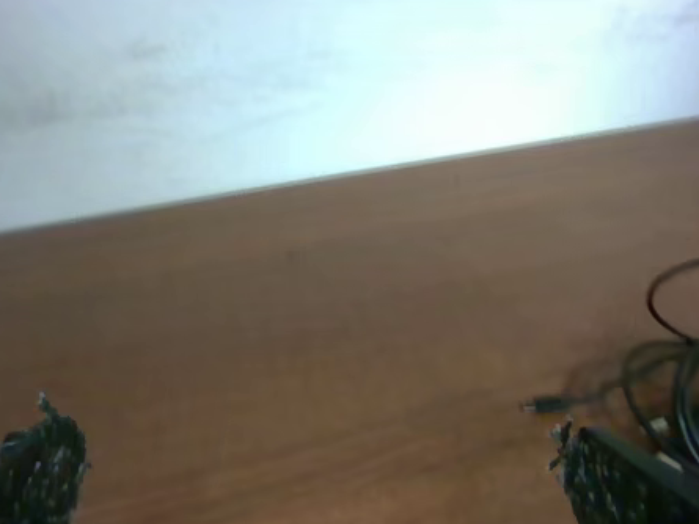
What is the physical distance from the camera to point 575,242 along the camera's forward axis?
1.571 ft

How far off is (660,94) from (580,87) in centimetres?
12.7

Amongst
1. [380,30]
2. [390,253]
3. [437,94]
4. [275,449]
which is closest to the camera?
[275,449]

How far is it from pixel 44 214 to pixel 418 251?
0.438 metres

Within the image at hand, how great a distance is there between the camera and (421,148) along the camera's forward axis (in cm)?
65.4

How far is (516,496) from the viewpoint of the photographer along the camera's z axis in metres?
0.275

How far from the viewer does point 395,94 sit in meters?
0.611

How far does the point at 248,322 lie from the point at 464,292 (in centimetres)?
17.9

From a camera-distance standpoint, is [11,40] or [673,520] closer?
[673,520]

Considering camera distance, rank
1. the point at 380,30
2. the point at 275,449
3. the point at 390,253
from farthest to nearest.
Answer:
1. the point at 380,30
2. the point at 390,253
3. the point at 275,449

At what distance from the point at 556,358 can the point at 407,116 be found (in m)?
0.373

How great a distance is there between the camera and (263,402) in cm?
34.0

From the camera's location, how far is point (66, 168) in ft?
1.862

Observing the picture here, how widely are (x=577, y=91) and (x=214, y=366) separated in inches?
22.48

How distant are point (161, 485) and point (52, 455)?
0.240 m

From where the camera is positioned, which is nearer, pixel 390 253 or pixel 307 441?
pixel 307 441

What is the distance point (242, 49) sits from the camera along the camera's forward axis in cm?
54.5

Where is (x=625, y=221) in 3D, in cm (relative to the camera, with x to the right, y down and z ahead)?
(27.1, -3.9, 50.6)

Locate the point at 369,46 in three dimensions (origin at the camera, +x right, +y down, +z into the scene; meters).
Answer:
(0.022, -0.242, 0.574)

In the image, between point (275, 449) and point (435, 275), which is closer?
point (275, 449)

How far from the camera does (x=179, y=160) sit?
0.592 meters

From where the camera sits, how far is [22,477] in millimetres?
74

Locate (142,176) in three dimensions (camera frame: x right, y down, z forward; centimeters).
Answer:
(-24.4, -10.0, 59.2)
